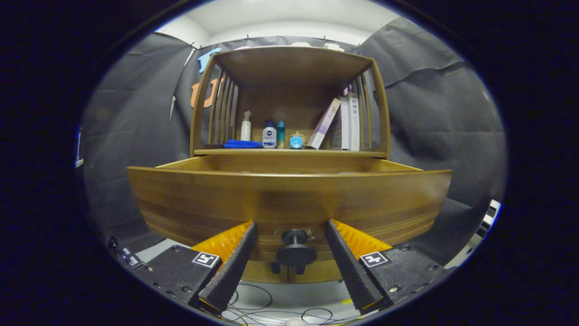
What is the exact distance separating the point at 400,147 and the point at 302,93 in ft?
2.59

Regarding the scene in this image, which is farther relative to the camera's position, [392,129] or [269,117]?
[392,129]

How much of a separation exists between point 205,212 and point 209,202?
21 mm

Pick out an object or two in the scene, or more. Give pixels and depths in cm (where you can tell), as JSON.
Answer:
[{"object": "drawer knob", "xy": [296, 248]}, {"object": "folded blue cloth", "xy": [243, 144], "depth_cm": 53.9}, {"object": "dark blue cap", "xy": [269, 124], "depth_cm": 64.4}, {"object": "blue lid", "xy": [296, 141]}, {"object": "white spray bottle", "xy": [245, 127], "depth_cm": 63.4}, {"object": "wooden drawer", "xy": [289, 199], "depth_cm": 14.4}]

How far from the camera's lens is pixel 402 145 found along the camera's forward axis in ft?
2.65

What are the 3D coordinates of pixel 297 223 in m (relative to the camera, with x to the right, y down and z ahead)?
(0.004, 0.075, 0.151)

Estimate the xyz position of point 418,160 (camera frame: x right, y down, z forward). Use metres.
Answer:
(0.812, -0.037, 0.684)

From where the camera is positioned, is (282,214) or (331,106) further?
(331,106)

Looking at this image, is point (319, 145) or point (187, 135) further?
point (187, 135)

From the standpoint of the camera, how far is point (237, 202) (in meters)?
0.14

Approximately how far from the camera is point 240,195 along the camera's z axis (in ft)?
0.46

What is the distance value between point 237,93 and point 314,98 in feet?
1.34

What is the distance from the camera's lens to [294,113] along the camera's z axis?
0.69 metres

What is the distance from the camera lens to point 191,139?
32.6 centimetres

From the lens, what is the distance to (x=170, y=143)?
2.668ft

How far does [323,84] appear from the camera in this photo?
2.061 feet

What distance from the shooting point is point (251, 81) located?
23.34 inches

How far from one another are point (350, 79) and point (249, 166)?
0.63 m
